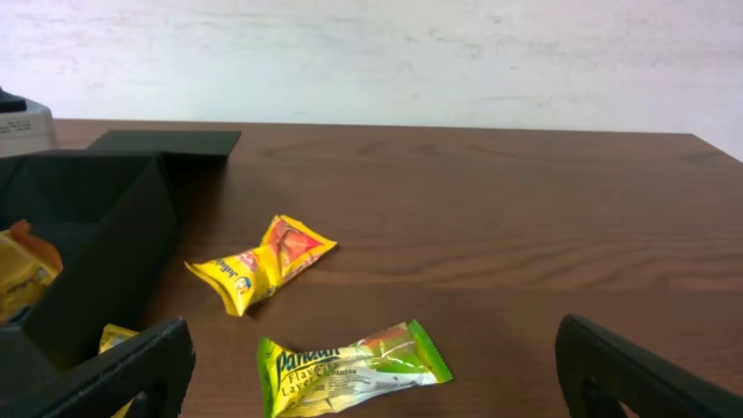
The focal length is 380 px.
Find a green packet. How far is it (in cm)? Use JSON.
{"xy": [323, 381], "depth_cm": 23.2}
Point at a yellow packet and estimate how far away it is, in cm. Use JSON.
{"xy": [246, 274], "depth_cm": 28.9}
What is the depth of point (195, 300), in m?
0.31
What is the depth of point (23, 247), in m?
0.23
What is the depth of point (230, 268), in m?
0.29
